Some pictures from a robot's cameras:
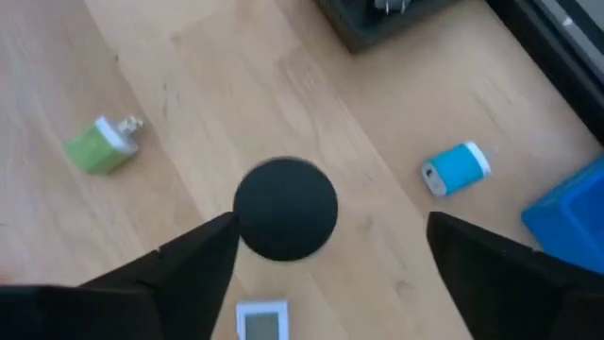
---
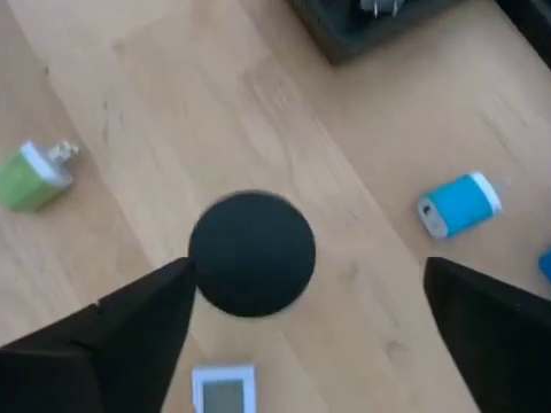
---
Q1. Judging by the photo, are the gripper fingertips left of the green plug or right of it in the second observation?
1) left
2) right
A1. 2

